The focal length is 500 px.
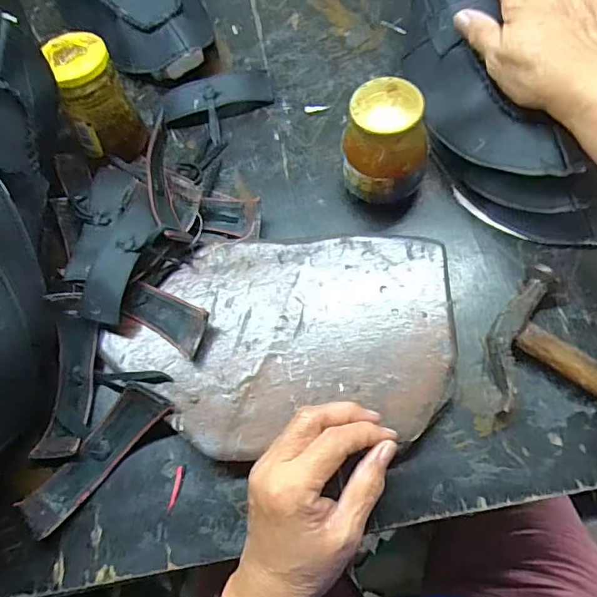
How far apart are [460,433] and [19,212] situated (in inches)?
14.00

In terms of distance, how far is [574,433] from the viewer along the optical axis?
1.158 feet

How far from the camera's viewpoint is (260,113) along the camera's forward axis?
492 millimetres

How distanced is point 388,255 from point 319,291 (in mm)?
63

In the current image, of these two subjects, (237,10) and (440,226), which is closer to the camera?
(440,226)

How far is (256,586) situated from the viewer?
11.87 inches

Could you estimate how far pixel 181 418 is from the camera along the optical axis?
1.193 ft

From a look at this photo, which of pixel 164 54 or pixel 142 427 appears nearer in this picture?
pixel 142 427

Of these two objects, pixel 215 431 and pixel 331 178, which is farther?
pixel 331 178

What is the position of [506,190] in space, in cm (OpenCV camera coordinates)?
(16.8, -8.7, 40.4)

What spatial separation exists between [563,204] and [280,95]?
282 millimetres

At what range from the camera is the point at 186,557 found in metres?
0.348

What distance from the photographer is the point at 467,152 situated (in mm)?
401

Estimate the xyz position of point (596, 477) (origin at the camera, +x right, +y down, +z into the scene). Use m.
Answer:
(0.202, 0.121, 0.340)

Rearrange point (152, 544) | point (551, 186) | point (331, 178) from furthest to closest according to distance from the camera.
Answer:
point (331, 178) > point (551, 186) > point (152, 544)

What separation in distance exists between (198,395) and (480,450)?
20.6cm

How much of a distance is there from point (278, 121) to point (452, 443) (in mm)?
332

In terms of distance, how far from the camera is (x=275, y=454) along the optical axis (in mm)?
304

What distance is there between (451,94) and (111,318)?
1.073 ft

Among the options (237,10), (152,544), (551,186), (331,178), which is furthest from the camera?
(237,10)

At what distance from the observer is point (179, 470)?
0.368m

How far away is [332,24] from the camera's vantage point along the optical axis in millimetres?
533

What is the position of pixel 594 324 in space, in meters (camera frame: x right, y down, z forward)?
(0.226, 0.020, 0.383)
